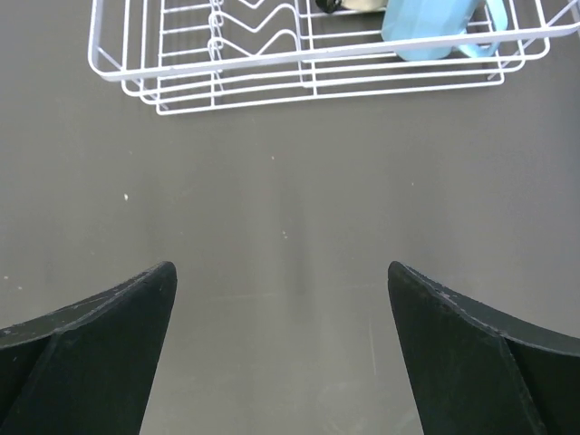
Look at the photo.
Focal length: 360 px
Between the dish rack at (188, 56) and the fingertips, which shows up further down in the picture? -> The fingertips are further down in the picture.
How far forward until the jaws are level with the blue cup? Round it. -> Looks like 28 cm.
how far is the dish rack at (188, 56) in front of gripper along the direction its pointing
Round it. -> 34 cm.
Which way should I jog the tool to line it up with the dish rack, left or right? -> Looks like left.
